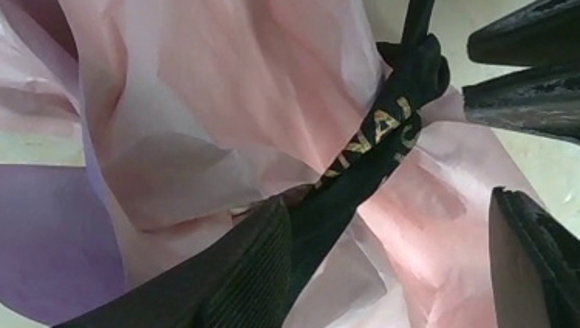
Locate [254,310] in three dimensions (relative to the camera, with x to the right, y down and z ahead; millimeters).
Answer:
(-5, 22, 106)

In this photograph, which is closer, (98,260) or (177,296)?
(177,296)

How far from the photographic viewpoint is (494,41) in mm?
165

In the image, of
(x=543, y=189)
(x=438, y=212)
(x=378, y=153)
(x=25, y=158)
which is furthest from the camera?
(x=543, y=189)

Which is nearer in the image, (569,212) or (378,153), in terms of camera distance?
(378,153)

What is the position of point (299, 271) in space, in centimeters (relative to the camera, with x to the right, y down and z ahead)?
(0.3, 2.7, 17.3)

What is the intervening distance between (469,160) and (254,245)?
9.7 centimetres

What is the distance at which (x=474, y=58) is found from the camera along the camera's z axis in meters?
0.176

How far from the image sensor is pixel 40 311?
0.139 meters

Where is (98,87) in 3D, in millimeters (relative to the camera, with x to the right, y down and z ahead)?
(-38, -16, 144)

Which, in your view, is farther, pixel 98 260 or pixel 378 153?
pixel 378 153

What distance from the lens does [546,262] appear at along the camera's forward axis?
97mm

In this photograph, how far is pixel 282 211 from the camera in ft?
0.448

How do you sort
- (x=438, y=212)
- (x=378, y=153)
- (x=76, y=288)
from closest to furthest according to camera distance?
(x=76, y=288), (x=378, y=153), (x=438, y=212)

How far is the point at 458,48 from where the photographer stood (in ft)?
0.816

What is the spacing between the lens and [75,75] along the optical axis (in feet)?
0.481

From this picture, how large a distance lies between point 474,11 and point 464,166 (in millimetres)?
85

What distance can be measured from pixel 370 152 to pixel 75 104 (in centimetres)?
6.7

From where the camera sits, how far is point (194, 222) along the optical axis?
0.516 feet

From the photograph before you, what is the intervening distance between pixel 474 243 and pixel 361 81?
0.090m

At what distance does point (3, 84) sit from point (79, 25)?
20 millimetres

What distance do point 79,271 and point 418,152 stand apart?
9.0 centimetres

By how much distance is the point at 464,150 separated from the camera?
0.617 feet
